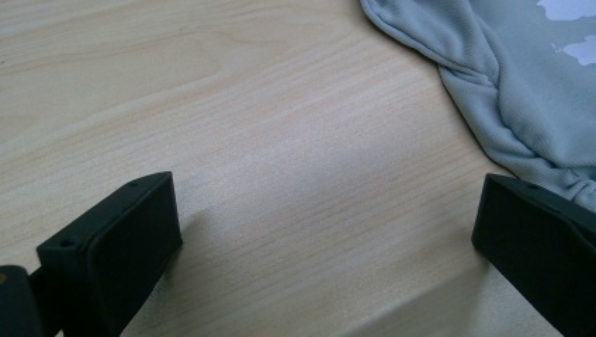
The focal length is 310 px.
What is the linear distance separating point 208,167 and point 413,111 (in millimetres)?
80

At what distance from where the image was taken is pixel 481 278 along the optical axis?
9.1cm

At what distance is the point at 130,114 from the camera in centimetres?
11.8

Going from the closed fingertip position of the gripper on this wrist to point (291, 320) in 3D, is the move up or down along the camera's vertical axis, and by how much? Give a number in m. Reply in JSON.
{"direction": "down", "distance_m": 0.036}

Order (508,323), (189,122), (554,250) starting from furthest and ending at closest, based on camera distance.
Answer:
(189,122) > (508,323) > (554,250)

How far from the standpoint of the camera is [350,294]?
0.295ft

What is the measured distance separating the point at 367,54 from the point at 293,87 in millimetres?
37

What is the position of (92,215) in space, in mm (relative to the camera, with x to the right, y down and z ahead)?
(-43, 10, 63)

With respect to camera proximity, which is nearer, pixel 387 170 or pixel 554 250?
pixel 554 250

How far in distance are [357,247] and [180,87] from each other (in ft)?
0.303

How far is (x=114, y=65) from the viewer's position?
0.423 ft

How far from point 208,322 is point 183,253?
0.022 m

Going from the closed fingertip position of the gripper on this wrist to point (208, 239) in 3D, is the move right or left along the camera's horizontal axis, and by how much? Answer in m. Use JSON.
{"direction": "left", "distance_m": 0.038}

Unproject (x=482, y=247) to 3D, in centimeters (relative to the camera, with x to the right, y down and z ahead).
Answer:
(5.5, 2.4, 9.0)

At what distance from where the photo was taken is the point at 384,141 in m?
0.112

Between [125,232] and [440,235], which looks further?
[440,235]

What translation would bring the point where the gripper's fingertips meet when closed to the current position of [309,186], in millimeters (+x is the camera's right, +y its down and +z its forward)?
(-6, -2, -9)

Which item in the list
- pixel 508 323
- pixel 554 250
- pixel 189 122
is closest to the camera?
pixel 554 250

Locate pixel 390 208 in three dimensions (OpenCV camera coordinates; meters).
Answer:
(0.030, 0.013, 0.101)

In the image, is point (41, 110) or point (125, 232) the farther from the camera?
point (41, 110)

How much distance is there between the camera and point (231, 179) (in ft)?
0.348

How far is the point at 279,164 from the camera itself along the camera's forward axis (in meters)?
0.108

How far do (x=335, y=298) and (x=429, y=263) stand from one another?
31 millimetres

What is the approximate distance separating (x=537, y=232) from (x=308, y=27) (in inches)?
4.59

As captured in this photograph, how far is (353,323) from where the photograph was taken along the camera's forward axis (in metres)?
0.087

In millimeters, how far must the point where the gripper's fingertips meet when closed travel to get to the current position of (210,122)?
50

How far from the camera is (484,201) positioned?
3.17 inches
